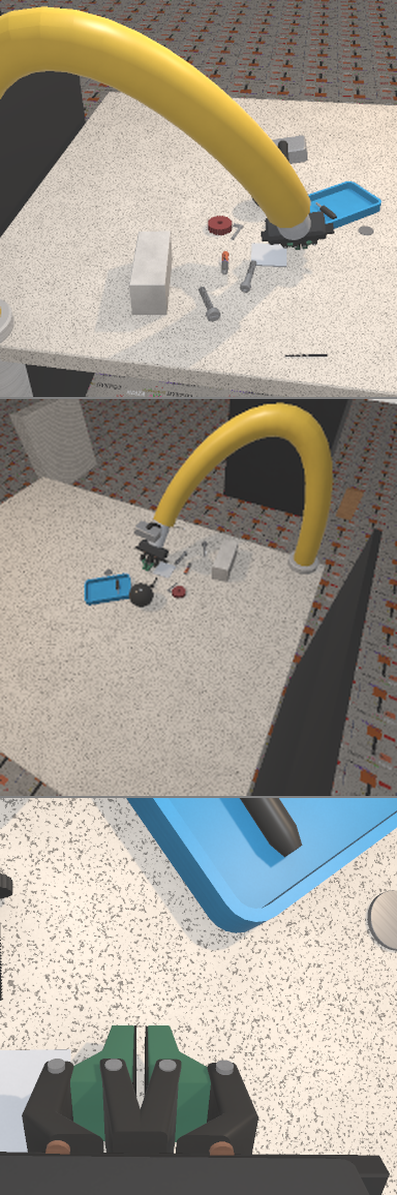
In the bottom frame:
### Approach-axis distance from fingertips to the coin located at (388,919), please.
5.1 centimeters

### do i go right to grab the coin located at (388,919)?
yes

